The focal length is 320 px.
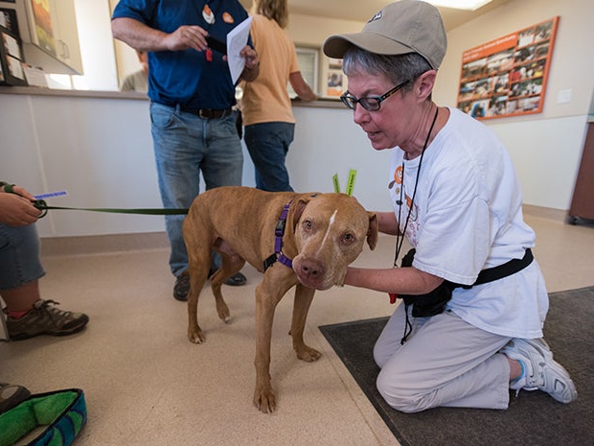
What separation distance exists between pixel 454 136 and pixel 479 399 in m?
0.98

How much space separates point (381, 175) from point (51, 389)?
309cm

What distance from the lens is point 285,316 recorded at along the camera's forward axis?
6.05 ft

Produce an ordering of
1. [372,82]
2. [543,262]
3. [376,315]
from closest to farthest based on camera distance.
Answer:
[372,82] < [376,315] < [543,262]

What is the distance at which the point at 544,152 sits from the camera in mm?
4731

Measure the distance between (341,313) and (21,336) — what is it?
5.49 ft

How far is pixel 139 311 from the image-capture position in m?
1.85

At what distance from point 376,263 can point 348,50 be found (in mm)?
1967

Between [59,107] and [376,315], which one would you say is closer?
[376,315]

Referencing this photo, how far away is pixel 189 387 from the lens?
1269 mm

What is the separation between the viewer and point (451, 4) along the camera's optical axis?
17.7 feet

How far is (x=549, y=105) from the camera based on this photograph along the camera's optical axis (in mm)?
4689

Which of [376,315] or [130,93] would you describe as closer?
[376,315]

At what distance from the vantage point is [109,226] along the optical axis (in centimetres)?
274

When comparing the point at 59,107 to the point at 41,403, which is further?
the point at 59,107

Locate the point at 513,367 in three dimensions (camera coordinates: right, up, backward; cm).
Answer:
(84, -57, -126)

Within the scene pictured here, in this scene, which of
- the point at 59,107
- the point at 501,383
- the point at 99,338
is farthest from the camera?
the point at 59,107

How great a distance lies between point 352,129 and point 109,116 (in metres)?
2.17

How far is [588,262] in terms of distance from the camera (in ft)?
9.50

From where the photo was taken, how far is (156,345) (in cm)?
153

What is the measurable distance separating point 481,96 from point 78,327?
699 centimetres

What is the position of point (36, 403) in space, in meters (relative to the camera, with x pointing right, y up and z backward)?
(-0.89, -0.61, -1.05)

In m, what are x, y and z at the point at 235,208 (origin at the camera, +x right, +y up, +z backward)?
(-0.29, 0.07, -1.47)
